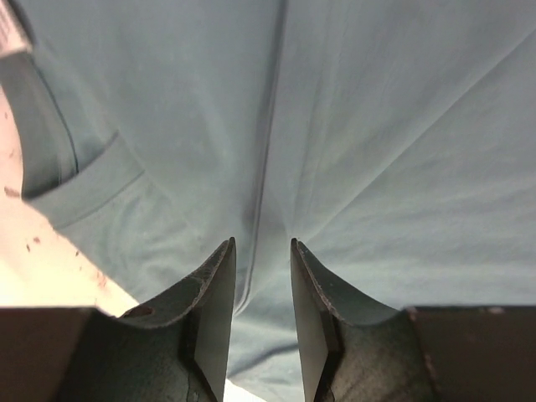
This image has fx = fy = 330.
### Tell me whether the jaws would still fall short of the blue-grey cloth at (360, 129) once pushed 7cm along their axis.
nope

### Give the distance from the end effector fingertips to the white label.
roughly 13.1cm

### left or right of the gripper, the blue-grey cloth?
right

